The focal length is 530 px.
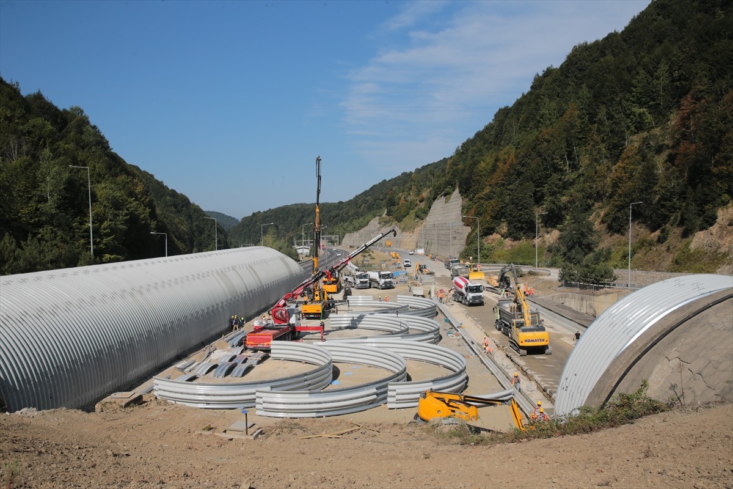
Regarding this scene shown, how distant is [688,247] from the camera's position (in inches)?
1919

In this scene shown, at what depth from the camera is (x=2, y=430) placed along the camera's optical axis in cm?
1282

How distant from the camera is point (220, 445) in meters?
14.8

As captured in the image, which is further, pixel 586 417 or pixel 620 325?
pixel 620 325

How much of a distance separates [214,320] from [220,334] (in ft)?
4.72

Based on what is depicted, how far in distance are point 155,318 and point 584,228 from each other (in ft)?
165

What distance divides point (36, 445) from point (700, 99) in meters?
71.4

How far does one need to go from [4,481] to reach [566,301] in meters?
46.4

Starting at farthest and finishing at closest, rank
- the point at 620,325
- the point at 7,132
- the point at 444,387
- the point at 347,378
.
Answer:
the point at 7,132, the point at 347,378, the point at 444,387, the point at 620,325

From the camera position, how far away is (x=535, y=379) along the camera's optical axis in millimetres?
24984

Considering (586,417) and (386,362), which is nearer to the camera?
(586,417)

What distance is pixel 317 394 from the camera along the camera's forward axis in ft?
63.1

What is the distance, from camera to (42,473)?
981 cm

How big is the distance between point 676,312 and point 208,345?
84.7 ft

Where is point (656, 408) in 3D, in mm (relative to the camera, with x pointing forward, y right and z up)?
(14406, 7830, -4405)

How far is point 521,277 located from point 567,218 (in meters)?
19.1

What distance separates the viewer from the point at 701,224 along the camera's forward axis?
49.0 m

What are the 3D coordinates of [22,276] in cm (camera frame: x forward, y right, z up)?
(2350, -1514, -141)

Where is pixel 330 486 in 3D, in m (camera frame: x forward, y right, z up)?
(10.62, -0.71, -4.80)

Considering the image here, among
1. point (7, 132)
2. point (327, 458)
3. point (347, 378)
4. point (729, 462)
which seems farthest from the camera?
point (7, 132)

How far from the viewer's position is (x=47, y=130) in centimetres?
7625

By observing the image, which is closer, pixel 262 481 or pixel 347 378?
pixel 262 481

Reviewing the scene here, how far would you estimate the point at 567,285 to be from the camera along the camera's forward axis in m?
51.6
